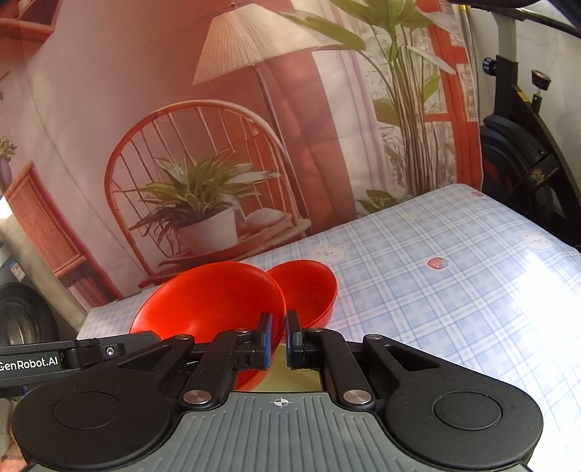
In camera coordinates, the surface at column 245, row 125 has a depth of 18.4 inches.
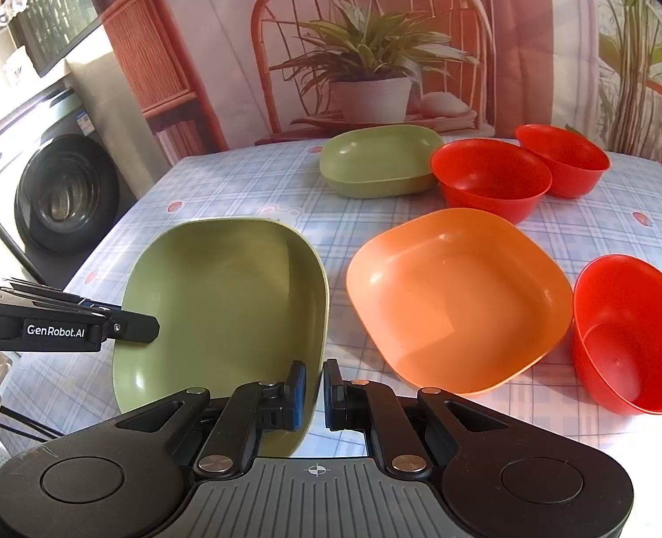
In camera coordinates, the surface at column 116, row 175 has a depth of 47.6 inches.
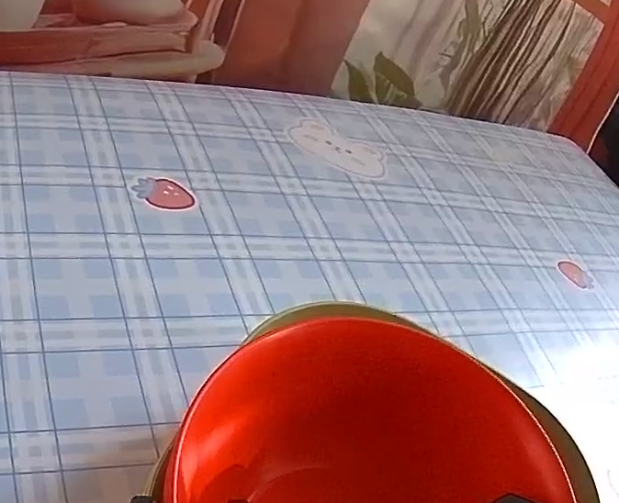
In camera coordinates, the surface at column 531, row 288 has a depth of 15.4 inches.
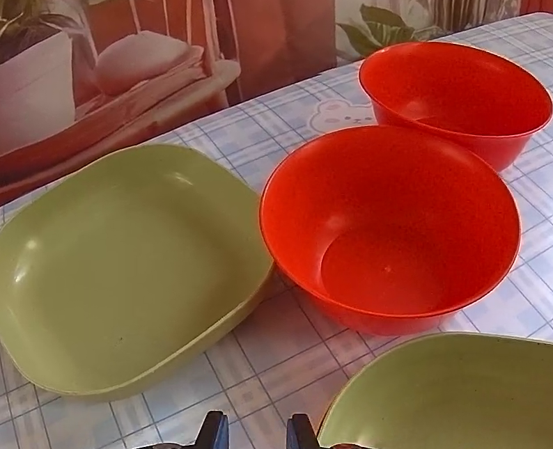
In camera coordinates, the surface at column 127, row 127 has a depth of 18.0 inches.
